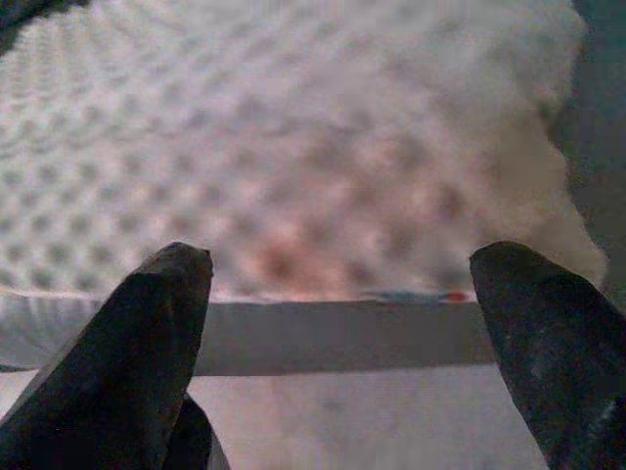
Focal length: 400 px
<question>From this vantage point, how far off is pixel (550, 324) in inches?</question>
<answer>I'd say 2.6in.</answer>
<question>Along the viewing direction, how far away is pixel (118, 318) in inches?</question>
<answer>That's 2.5in.</answer>
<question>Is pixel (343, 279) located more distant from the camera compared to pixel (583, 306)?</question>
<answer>yes</answer>
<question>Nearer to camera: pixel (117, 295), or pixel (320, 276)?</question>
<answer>It's pixel (117, 295).</answer>
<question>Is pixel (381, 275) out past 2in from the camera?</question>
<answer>yes</answer>
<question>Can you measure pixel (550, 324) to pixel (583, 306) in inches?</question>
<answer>My estimate is 0.2in.</answer>
